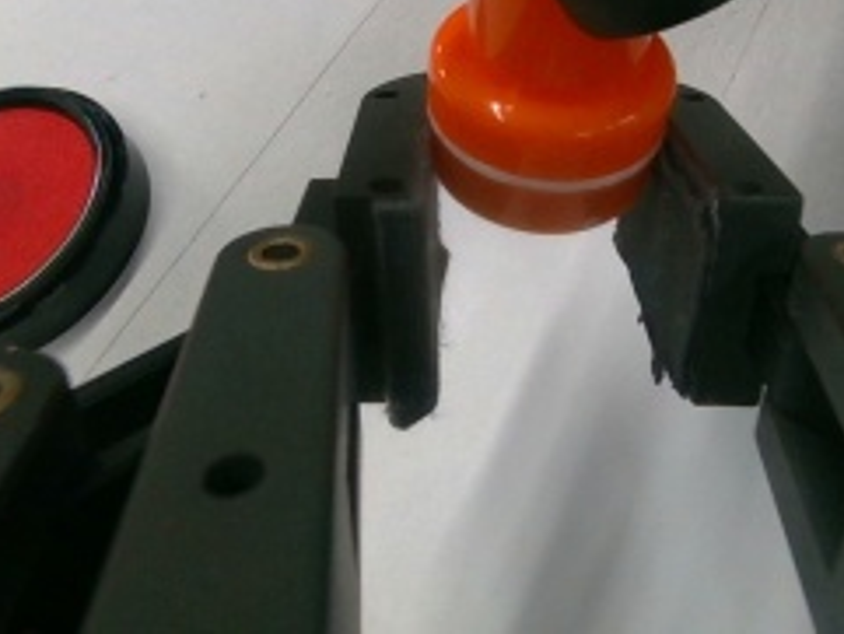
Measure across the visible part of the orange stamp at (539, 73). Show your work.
Real size ≈ 2.6 cm
Endpoints: (436, 39), (665, 115)
Apparent size = √((665 − 436)² + (115 − 39)²) = 241 px
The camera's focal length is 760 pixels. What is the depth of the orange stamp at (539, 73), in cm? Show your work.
Depth = focal length × real size / apparent size = 760 × 2.6 / 241 = 8.2 cm
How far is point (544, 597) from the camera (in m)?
0.124
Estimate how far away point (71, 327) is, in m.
0.161
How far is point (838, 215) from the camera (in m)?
0.154
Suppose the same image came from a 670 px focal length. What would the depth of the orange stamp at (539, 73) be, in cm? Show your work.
Depth = focal length × real size / apparent size = 670 × 2.6 / 241 = 7.2 cm
